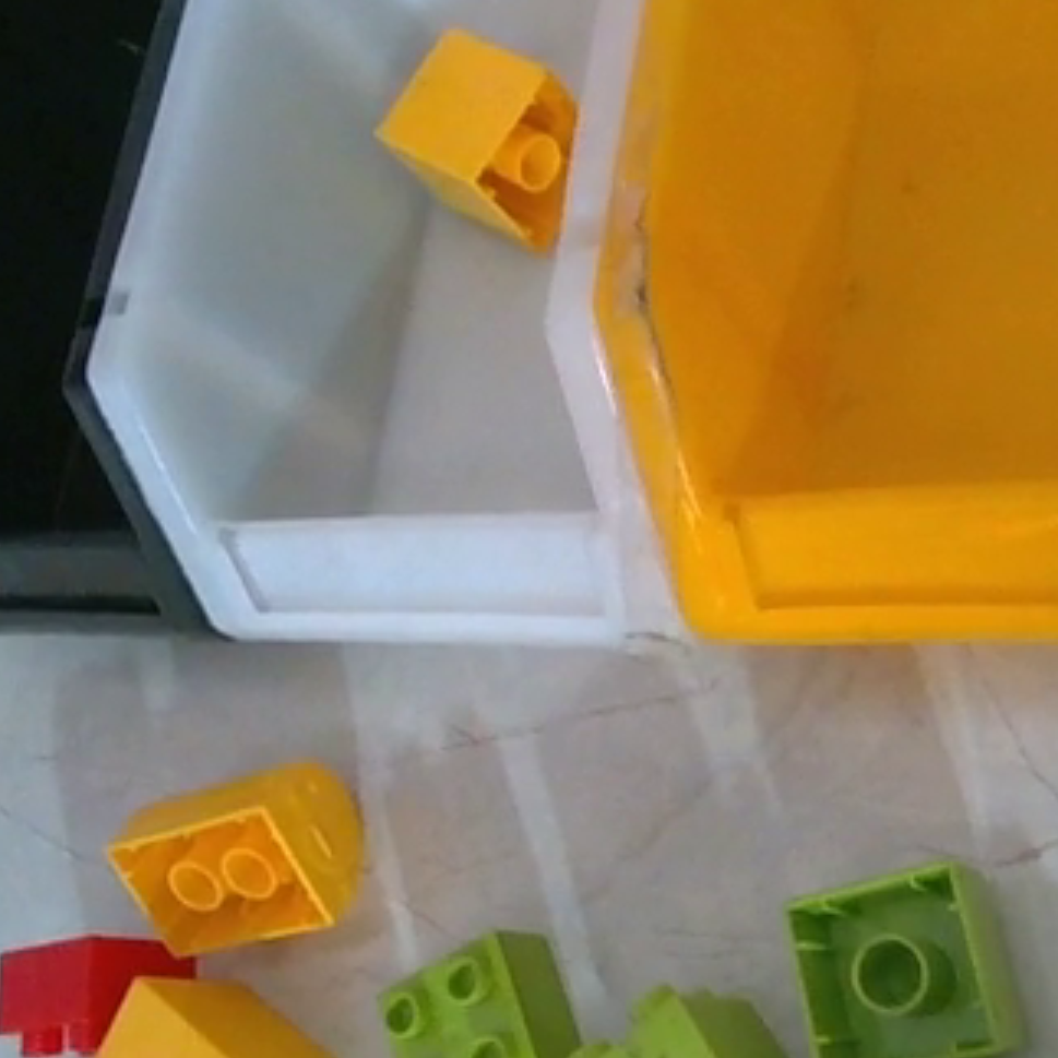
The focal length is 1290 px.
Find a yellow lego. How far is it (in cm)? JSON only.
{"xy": [237, 863], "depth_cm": 28.2}
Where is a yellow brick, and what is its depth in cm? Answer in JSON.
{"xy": [178, 1026], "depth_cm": 26.8}
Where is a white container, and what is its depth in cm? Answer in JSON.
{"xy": [325, 381], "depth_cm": 30.7}
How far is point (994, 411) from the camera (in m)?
0.25
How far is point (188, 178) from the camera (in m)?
0.27
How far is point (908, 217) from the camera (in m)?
0.27
